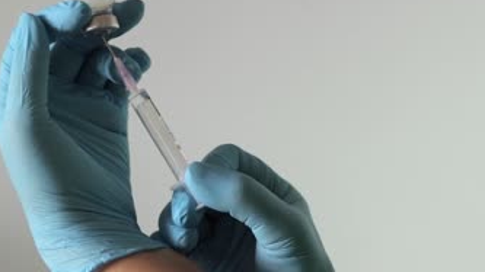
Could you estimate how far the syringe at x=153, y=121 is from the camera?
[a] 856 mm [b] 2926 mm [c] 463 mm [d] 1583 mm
c
